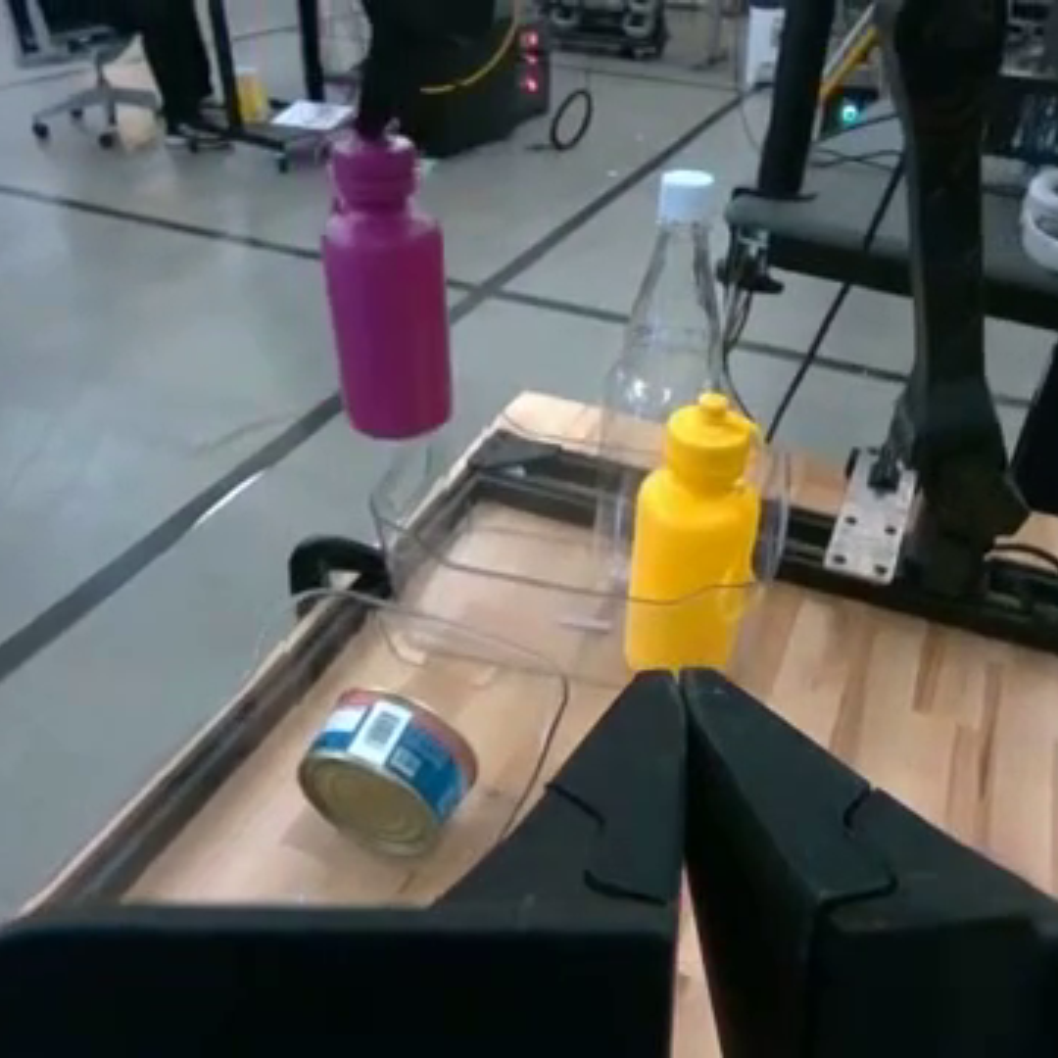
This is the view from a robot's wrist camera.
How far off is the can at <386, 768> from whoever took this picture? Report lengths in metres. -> about 0.455 metres
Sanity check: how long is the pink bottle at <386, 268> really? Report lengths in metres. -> about 0.175 metres
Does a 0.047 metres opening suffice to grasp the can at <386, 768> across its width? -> nope
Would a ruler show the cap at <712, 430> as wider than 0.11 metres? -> nope
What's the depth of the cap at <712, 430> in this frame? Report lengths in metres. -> about 0.521 metres
